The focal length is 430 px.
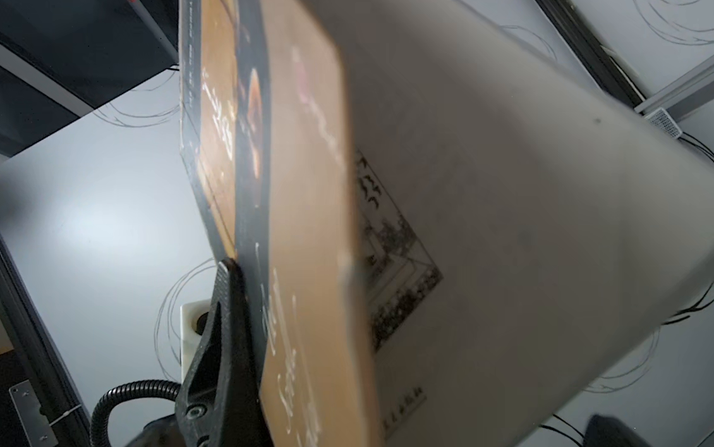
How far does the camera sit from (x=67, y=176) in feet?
2.403

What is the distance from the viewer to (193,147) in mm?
211

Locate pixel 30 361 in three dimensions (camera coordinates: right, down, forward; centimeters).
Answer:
(-47.3, 18.7, 66.3)

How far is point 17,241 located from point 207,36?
754 millimetres

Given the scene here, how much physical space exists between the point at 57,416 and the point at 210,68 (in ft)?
2.306

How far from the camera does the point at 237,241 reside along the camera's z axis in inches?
6.26

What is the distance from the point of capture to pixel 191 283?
70.9 centimetres

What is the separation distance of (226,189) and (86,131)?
726mm

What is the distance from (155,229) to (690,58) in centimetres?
89.2

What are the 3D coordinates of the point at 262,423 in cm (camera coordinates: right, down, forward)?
(-3.4, 6.9, 16.4)

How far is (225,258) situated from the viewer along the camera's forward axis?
0.559ft

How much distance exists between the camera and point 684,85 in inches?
24.08

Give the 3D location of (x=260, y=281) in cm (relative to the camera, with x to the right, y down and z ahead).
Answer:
(-3.0, 1.7, 13.7)

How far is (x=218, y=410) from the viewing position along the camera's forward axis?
15.7cm

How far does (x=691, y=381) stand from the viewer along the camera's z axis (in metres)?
0.679

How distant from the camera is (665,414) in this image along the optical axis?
67.2 centimetres

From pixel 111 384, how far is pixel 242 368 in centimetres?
64.6
